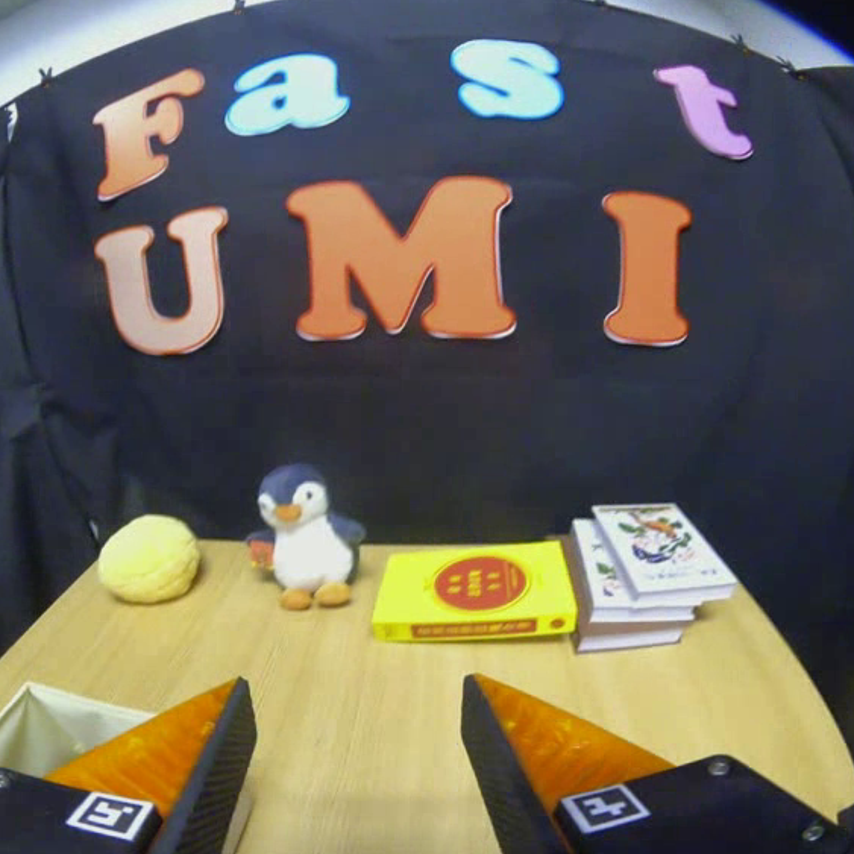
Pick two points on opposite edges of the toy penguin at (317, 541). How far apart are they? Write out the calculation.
Real span ≈ 14.0 cm
Edges: (264, 529), (356, 550)
Span in the image = sqrt((356 - 264)^2 + (550 - 529)^2) = 94 px
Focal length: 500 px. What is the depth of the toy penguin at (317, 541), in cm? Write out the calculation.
Distance = focal length * real span / span in the image = 500 * 14.0 / 94 = 74.5 cm
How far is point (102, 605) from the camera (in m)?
0.707
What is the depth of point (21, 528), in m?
0.997
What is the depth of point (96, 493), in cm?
112.4
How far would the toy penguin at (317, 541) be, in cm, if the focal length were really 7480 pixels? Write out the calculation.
Distance = focal length * real span / span in the image = 7480 * 14.0 / 94 = 1114.0 cm
